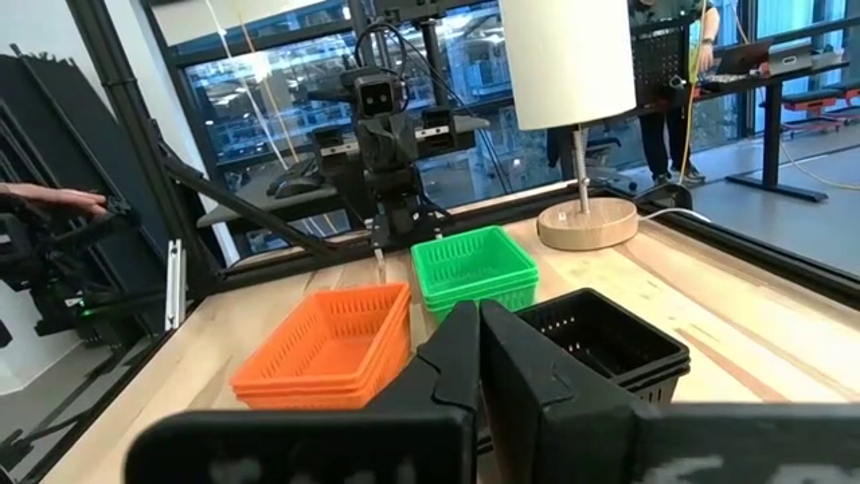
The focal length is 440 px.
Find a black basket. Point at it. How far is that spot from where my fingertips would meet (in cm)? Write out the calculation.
Where the fingertips would meet: pixel (481, 316), depth ≈ 10.9 cm
Black basket: pixel (605, 335), depth ≈ 36.2 cm
Ahead = object depth - fingertip depth = 36.2 - 10.9 = 25.3 cm
Right of the fingertips ≈ 12.7 cm
Down from the fingertips ≈ 5.9 cm
Total distance = √(ahead² + right² + down²) = √(25.3² + 12.7² + 5.9²) = 28.9 cm
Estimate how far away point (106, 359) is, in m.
2.368
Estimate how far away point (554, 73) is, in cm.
52.9
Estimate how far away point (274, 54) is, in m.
3.193
